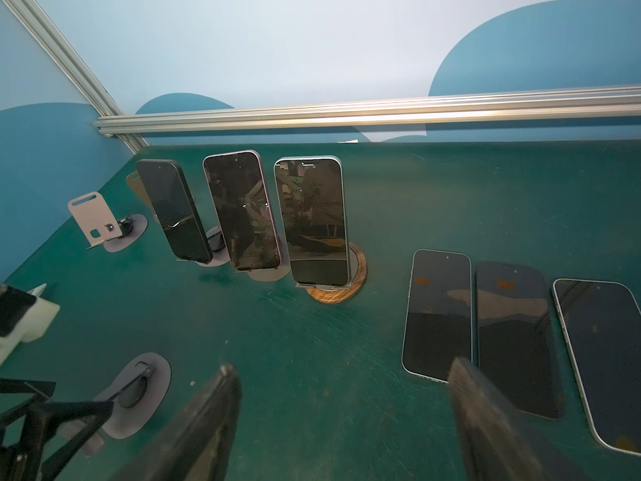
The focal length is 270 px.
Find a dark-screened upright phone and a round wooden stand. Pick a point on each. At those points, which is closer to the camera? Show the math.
Dark-screened upright phone: pixel (315, 221), depth ≈ 29.2 cm
Round wooden stand: pixel (359, 267), depth ≈ 37.4 cm
Depths: 29.2 < 37.4
Closer: dark-screened upright phone
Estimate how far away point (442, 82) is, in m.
0.464
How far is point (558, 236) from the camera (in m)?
0.353
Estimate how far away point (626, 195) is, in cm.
37.1
